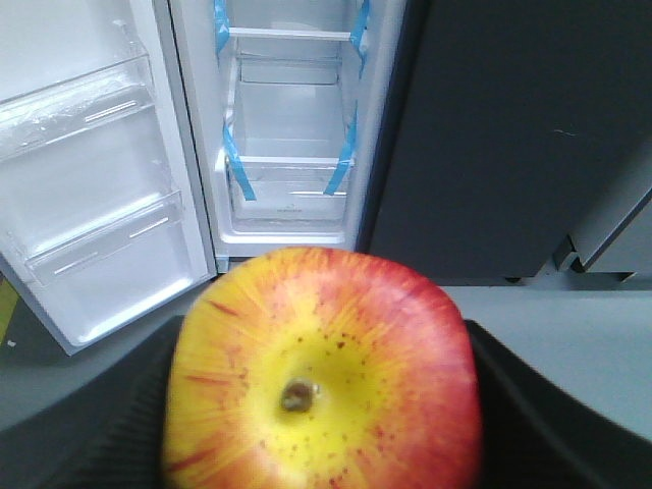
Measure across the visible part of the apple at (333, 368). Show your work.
Actual size ≈ 5.1 cm
Opposite edges: (171, 368), (474, 368)
Size in the image = 474 - 171 = 303 px
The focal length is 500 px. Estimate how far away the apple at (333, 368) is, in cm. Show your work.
Depth = focal length * actual size / size in the image = 500 * 5.1 / 303 = 8.4 cm
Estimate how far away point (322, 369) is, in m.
0.082
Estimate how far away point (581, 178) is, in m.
1.074
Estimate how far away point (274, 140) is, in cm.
151.5
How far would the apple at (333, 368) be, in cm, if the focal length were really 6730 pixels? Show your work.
Depth = focal length * actual size / size in the image = 6730 * 5.1 / 303 = 113.3 cm
